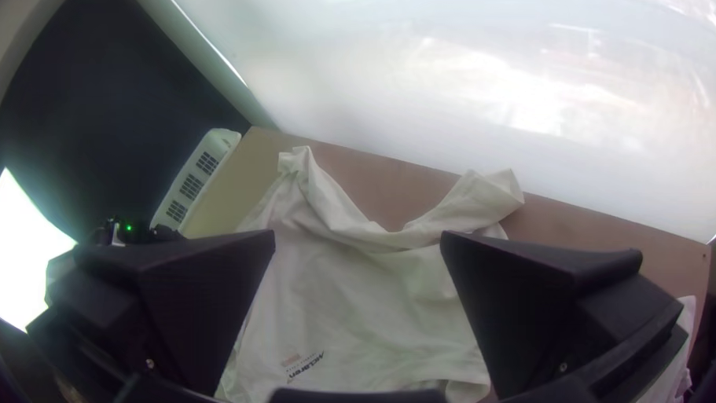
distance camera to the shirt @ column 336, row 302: 40.2 centimeters
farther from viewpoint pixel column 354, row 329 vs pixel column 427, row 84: Pixel column 427, row 84
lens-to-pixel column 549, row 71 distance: 32.2 centimeters
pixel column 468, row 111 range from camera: 53.0 centimeters
